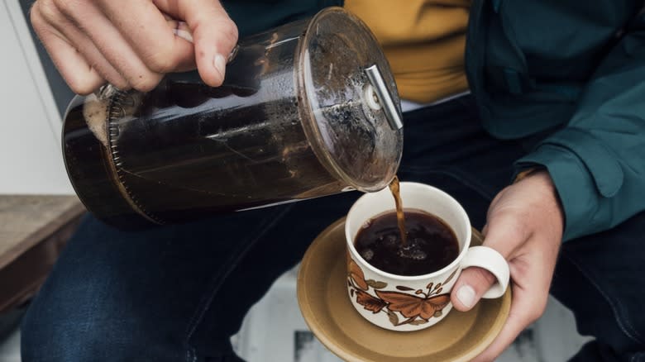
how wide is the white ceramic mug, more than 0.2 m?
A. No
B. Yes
A
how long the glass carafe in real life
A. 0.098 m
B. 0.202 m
B
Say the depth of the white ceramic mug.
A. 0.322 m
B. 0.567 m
B
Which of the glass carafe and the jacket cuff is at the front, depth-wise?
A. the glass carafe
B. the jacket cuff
A
